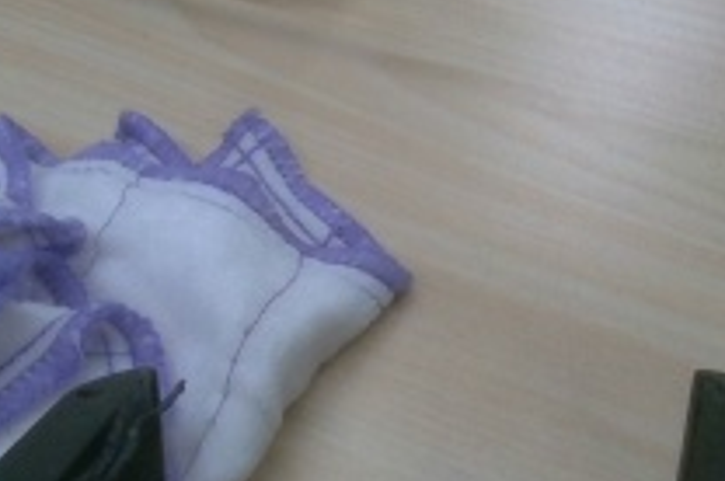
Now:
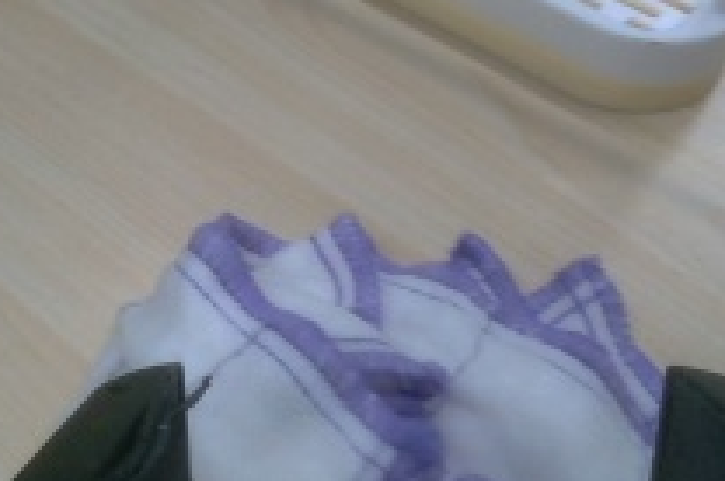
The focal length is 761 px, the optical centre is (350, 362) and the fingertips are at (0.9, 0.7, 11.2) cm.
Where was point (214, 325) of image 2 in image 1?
out of view
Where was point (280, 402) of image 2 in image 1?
out of view
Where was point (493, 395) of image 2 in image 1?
[134, 235]
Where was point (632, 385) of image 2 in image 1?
[301, 213]
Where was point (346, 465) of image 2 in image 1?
out of view
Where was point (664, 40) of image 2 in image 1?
out of view
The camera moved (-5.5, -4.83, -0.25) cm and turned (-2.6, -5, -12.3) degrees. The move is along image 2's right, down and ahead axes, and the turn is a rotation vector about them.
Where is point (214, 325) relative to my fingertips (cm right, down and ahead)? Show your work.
Match in image 1: out of view, so can't triangulate
Depth ≈ 15.6 cm
Right of the camera = (x - centre x) × depth / focal length = (214 - 350) × 15.6 / 761 = -2.8 cm
Down from the camera = (y - centre y) × depth / focal length = (325 - 362) × 15.6 / 761 = -0.8 cm
Offset = (right, down, depth) - fingertips = (-2.8, -0.8, 15.6) - (0.9, 0.7, 11.2) = (-3.7, -1.5, 4.4) cm
Between the fingers? no
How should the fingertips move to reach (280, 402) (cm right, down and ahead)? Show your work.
Match in image 1: out of view, so can't triangulate
Depth ≈ 14.9 cm
Right of the camera = (x - centre x) × depth / focal length = (280 - 350) × 14.9 / 761 = -1.4 cm
Down from the camera = (y - centre y) × depth / focal length = (402 - 362) × 14.9 / 761 = 0.8 cm
Offset = (right, down, depth) - fingertips = (-1.4, 0.8, 14.9) - (0.9, 0.7, 11.2) = (-2.3, 0.1, 3.7) cm
Between the fingers? no
